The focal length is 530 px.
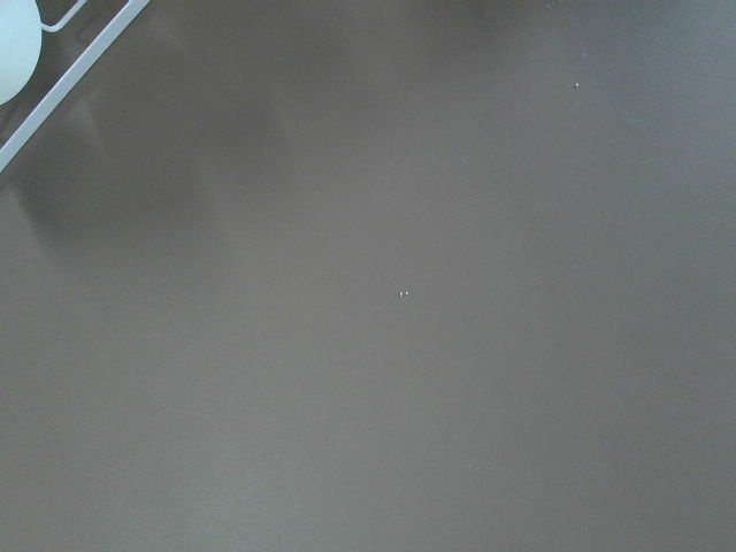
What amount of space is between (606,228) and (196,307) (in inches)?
10.91

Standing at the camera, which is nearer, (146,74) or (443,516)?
(146,74)

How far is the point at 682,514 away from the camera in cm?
37.4

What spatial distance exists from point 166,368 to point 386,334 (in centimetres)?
15.2

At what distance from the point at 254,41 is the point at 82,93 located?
117 mm

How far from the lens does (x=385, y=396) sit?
366 mm

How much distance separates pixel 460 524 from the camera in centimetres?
37.7

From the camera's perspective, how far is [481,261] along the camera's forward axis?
0.354m

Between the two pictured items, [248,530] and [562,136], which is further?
[248,530]

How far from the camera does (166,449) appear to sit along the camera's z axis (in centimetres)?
37.2

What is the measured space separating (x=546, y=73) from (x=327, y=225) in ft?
0.559

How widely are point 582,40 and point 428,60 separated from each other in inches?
3.84

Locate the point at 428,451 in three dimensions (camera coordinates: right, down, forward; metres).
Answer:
(0.041, 0.119, 0.370)

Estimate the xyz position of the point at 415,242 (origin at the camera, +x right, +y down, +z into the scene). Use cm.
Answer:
(3.1, -2.4, 35.3)

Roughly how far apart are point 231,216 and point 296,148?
0.201ft

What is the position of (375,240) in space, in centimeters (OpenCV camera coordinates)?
(0.5, -2.5, 35.3)

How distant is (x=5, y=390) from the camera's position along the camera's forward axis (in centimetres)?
36.8

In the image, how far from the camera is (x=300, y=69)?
341 mm

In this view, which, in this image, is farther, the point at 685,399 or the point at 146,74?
the point at 685,399

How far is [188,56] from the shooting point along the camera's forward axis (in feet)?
1.117

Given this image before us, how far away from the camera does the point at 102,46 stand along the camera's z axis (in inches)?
13.30
